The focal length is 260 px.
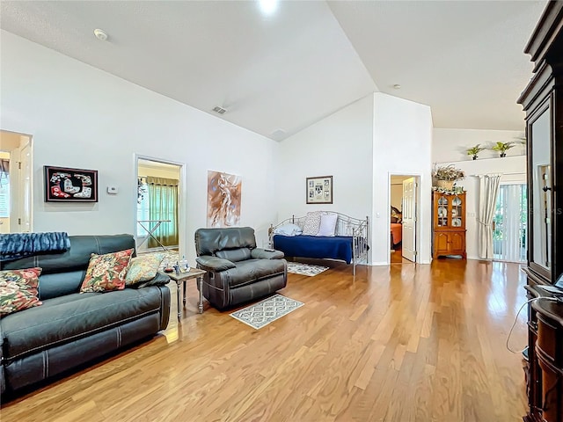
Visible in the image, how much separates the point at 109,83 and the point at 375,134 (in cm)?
496

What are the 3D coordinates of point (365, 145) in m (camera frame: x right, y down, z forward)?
(1.90, -1.48, 5.86)

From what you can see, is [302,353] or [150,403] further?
[302,353]

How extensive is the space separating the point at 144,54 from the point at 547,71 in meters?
4.01

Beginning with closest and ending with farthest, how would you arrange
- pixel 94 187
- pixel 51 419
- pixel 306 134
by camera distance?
pixel 51 419 → pixel 94 187 → pixel 306 134

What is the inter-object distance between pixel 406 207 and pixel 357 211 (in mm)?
1465

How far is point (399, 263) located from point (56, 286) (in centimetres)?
595

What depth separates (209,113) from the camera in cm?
514

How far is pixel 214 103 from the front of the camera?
15.7 ft

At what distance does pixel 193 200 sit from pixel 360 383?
13.3 feet

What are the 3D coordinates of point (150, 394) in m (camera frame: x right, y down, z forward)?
(-0.88, 1.24, 1.75)

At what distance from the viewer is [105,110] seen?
3650 mm

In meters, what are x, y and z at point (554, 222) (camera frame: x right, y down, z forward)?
(1.42, 0.06, 1.35)

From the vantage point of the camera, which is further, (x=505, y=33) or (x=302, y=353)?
(x=505, y=33)

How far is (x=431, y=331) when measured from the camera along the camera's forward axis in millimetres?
2627

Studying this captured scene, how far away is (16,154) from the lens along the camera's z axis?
3.67 meters

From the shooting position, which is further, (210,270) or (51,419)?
(210,270)

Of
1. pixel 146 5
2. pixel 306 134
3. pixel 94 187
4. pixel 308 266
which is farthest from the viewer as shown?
pixel 306 134

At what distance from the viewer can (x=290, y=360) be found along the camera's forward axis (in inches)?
84.7

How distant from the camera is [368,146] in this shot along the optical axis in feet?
19.1

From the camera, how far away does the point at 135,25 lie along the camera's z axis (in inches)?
117

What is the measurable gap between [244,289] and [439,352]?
2089 millimetres

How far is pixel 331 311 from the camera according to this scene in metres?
3.15
